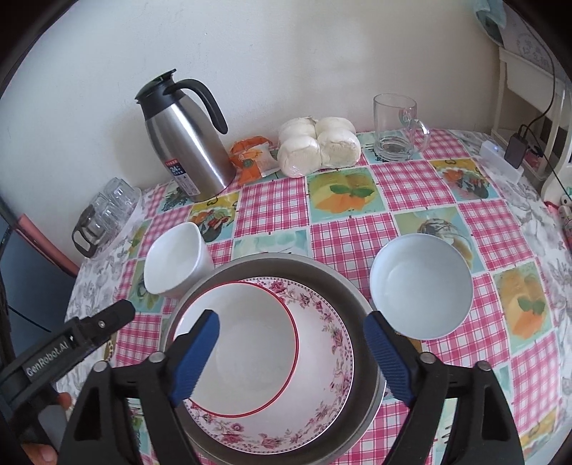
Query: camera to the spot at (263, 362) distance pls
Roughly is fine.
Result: 21 centimeters
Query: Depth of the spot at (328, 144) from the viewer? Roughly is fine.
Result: 33 centimeters
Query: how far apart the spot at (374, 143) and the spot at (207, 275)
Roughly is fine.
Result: 38 centimeters
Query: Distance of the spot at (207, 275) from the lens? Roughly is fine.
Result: 25 centimeters
